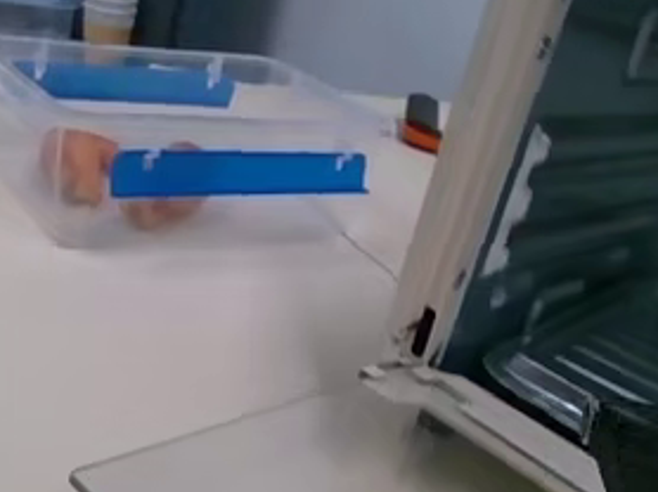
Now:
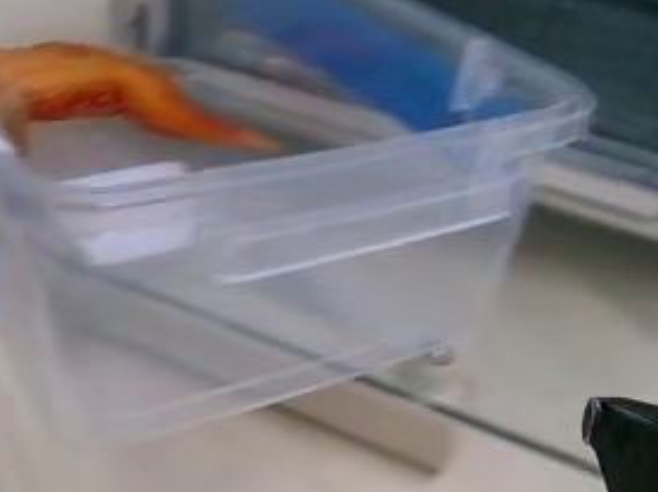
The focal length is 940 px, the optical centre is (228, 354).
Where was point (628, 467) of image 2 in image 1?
on the gripper
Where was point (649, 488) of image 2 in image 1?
on the gripper
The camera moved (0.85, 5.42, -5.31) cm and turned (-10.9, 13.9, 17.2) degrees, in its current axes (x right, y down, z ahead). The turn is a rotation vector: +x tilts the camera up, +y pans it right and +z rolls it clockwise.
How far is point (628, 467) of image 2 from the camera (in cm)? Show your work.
In image 1: it moves with the camera, so can't triangulate
Depth ≈ 9.4 cm
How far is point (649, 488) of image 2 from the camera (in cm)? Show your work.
In image 1: it moves with the camera, so can't triangulate
Depth ≈ 9.0 cm
